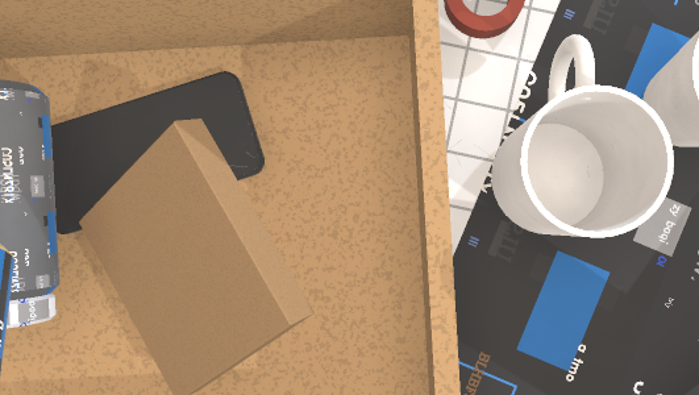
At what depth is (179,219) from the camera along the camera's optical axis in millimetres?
393

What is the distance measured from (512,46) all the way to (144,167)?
24.0 centimetres

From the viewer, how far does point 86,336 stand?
46.5cm

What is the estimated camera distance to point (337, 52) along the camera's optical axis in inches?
18.11

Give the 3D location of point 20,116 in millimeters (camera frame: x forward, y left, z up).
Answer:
(411, 184, 45)

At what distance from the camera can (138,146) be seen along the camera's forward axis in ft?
1.506

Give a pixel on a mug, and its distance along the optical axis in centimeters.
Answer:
(583, 157), 44.4 centimeters

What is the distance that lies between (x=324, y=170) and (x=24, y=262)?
18.1cm

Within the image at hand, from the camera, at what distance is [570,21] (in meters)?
0.452

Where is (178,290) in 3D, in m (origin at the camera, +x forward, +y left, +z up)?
(0.403, 0.095, -0.052)

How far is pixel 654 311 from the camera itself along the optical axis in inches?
17.34

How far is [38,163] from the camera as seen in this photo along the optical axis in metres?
0.420

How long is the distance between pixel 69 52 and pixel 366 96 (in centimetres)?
19.1

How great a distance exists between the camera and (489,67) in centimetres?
45.5
